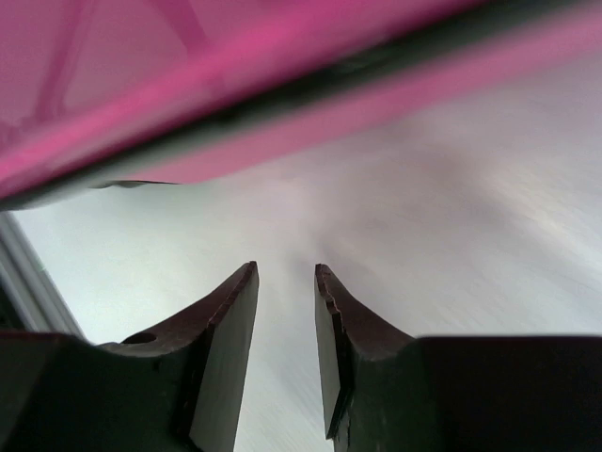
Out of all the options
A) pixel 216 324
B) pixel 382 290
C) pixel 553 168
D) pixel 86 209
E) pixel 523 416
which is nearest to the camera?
pixel 523 416

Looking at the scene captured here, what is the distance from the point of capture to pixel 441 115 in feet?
0.56

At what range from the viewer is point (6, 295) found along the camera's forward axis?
0.31m

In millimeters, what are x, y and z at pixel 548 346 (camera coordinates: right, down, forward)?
(23, 11, 34)

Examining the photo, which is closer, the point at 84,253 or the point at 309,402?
the point at 309,402

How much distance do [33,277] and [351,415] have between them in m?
0.33

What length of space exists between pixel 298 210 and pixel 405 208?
5.7 centimetres

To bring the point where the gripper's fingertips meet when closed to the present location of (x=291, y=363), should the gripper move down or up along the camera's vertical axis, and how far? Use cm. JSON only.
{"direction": "down", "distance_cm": 5.7}

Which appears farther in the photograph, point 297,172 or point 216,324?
point 297,172

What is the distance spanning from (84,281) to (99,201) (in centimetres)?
6.2

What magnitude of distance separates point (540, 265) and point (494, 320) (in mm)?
31

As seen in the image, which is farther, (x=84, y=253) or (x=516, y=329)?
(x=84, y=253)

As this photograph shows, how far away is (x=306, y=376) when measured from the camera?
20.1cm

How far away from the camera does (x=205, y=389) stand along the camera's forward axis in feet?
0.23

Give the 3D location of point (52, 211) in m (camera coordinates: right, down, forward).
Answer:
(-0.198, -0.016, 0.290)

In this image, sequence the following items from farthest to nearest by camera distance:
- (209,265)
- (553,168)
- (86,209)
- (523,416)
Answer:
1. (86,209)
2. (209,265)
3. (553,168)
4. (523,416)

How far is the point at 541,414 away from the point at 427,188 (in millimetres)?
152

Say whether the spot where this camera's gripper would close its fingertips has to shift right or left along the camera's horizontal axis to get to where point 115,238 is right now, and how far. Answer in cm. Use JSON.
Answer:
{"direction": "left", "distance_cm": 12.6}

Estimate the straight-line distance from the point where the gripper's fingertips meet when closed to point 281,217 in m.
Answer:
0.06

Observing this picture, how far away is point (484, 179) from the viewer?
16.3 cm

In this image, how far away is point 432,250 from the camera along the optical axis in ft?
0.57

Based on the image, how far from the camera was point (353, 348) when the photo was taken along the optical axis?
0.07 metres

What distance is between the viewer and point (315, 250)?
0.20m

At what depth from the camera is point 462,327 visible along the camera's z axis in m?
0.17

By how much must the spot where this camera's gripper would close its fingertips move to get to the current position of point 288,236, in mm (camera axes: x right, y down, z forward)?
(-1, -14, 54)

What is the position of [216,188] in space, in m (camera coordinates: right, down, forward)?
(-0.051, -0.026, 0.223)

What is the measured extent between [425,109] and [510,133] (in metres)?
0.04
